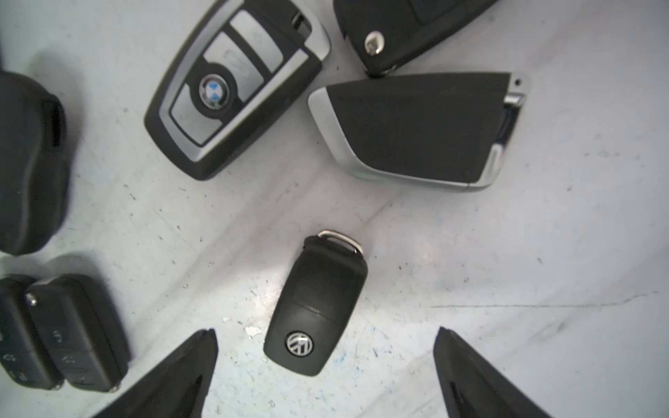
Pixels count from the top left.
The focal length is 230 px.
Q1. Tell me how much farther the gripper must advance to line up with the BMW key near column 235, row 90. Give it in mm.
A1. I'd say 32 mm.

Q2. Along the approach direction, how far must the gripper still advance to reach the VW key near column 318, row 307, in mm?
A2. Something like 12 mm.

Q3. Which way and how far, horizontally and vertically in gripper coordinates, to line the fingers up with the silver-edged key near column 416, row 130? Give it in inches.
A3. It's 1.3 in right and 2.9 in up in the gripper's frame.

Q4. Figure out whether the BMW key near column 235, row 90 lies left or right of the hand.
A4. I'm going with left.

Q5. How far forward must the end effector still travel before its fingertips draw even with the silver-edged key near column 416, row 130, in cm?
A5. Looks like 2.8 cm.

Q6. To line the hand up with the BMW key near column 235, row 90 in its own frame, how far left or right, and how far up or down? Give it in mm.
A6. To center the BMW key near column 235, row 90 on the tool axis, the gripper moves 34 mm left and 86 mm up.

